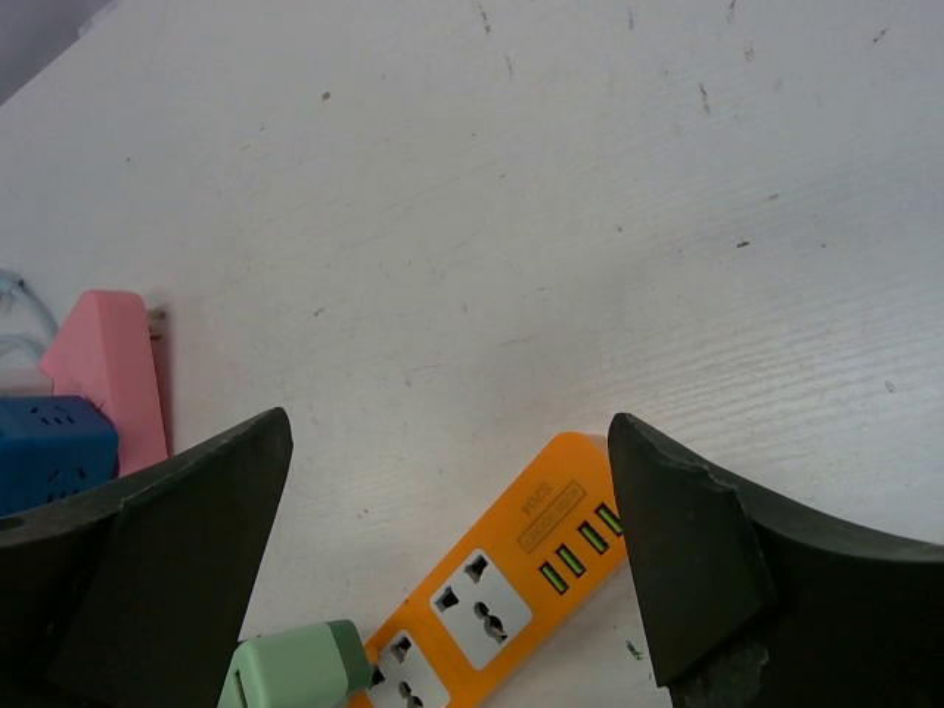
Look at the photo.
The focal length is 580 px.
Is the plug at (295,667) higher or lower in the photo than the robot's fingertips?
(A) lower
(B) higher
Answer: A
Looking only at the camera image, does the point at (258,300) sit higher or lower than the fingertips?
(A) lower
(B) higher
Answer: B
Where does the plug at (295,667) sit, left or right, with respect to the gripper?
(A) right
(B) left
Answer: B
